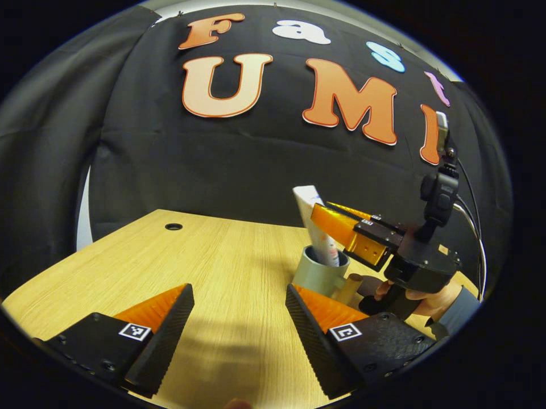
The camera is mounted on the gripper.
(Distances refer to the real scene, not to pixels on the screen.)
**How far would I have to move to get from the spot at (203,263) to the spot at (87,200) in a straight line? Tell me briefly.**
557 mm

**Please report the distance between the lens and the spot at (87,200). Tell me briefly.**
404 mm or so.

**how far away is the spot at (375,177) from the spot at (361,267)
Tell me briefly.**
About 391 mm.

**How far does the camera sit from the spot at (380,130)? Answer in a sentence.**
Its depth is about 537 mm.

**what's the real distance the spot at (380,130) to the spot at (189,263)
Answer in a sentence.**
I'd say 756 mm.

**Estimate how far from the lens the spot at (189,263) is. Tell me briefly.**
About 321 mm.

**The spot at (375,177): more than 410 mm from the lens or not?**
Yes.

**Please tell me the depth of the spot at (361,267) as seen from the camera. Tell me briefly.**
Around 413 mm.

